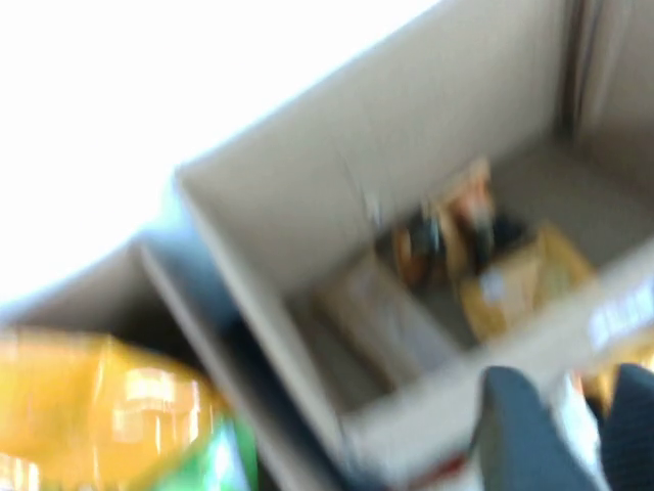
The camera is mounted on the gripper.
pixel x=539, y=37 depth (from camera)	46 cm.
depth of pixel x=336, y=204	48 cm.
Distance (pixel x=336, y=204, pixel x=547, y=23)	20 cm.
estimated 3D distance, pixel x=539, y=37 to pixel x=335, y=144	18 cm.
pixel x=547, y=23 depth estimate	45 cm.
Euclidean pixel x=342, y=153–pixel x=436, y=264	13 cm.
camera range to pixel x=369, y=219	52 cm.
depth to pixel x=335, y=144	43 cm.
